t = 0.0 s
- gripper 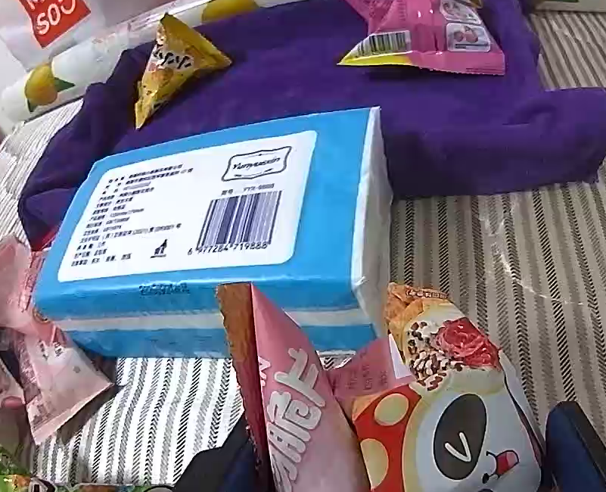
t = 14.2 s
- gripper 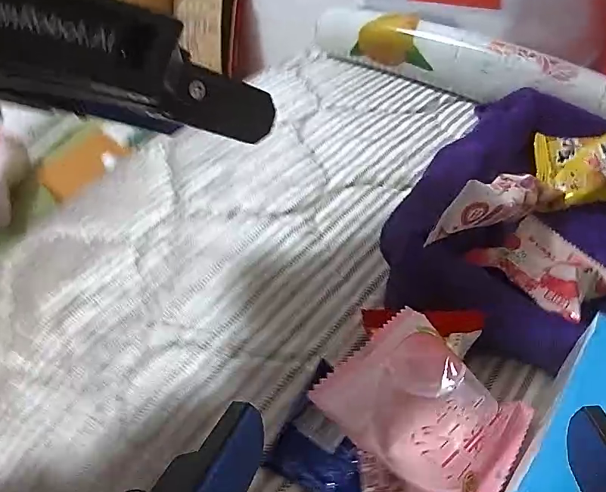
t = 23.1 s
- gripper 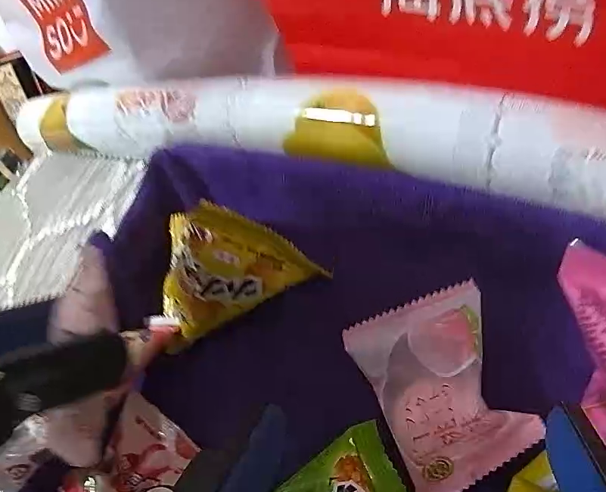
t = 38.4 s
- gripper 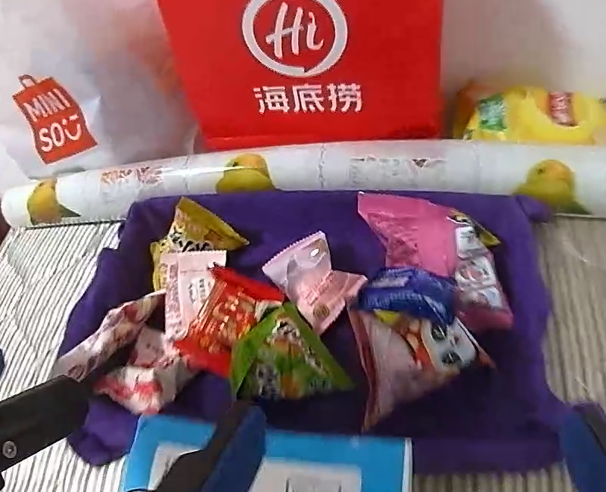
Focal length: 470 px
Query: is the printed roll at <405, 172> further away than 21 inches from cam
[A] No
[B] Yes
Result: [A]
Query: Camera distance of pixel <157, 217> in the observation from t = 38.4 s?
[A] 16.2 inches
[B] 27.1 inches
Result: [A]
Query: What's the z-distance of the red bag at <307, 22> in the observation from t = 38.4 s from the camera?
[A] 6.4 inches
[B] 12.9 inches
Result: [B]
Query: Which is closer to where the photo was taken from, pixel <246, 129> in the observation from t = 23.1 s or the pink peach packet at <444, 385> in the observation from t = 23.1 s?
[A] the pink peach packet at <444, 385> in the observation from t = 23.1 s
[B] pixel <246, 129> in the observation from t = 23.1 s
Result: [A]
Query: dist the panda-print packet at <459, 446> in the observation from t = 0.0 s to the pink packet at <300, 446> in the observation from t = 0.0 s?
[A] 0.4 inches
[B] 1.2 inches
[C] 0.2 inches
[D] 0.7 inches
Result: [B]
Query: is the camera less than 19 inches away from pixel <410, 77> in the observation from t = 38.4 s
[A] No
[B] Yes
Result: [B]
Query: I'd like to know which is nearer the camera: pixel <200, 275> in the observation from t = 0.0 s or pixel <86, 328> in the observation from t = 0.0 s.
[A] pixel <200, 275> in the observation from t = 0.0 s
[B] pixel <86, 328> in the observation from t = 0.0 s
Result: [A]
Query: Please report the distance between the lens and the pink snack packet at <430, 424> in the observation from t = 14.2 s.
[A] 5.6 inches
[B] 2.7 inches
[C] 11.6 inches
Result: [A]
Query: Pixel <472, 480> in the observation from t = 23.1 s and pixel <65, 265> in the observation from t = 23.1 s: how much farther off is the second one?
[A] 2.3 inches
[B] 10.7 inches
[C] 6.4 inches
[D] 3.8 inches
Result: [C]
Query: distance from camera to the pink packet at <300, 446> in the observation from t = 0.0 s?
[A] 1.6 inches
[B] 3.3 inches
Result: [B]
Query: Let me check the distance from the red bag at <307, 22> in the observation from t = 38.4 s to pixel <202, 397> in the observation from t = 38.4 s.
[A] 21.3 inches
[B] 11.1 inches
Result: [B]
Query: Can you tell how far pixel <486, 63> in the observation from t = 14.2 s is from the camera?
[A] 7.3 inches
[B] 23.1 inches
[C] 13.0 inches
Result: [C]
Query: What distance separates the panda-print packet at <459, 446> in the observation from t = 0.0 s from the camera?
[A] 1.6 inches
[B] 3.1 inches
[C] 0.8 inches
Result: [B]
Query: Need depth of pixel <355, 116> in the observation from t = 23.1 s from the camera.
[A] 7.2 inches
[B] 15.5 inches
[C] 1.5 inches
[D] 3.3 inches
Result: [A]
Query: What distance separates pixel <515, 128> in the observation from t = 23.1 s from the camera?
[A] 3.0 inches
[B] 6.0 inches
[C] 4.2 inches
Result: [B]
